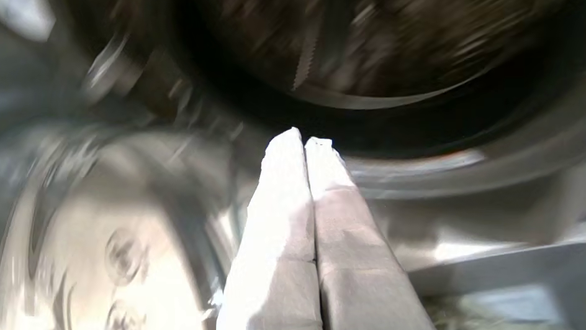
- How far back from the lens is the point at (436, 273)?
- Close to 24.0 in.
- Who's farther from the camera here, the point at (282, 110) or the point at (490, 316)?
- The farther one is the point at (490, 316).
- Estimate the distance from the camera to the point at (526, 310).
- 30.2 in, roughly.
- Give me the range from the camera to the point at (398, 122).
- 23.7 in, roughly.
- what depth is the basket at (552, 268) at
- The depth is 26.3 in.
